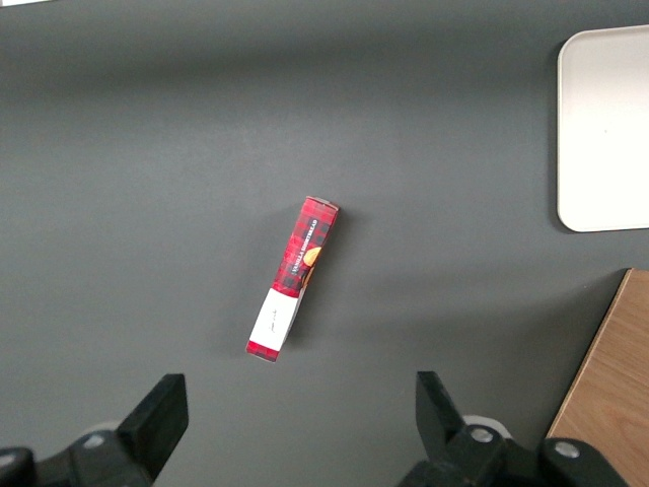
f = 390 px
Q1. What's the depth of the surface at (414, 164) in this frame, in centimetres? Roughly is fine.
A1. 54

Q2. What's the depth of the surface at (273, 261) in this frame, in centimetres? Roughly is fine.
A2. 57

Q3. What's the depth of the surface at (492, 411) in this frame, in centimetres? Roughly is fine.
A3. 60

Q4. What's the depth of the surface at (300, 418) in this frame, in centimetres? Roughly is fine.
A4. 60

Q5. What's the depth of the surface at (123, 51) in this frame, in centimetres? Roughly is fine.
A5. 54

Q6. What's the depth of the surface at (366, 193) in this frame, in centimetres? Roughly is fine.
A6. 55

